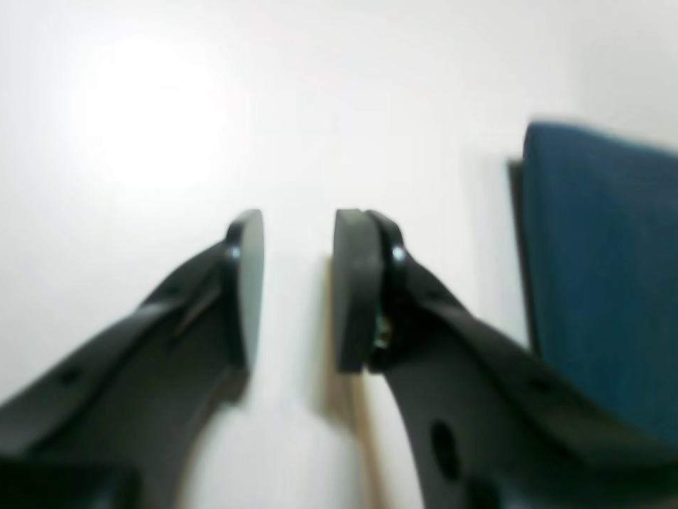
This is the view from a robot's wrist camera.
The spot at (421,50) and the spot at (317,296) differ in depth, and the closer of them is the spot at (317,296).
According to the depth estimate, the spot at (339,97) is 15.7 cm from the camera.
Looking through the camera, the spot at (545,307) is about 15.9 cm away.
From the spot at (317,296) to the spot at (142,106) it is 8.7 cm.
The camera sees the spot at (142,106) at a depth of 12.4 cm.
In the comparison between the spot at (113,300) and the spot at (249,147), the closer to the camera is the spot at (113,300).
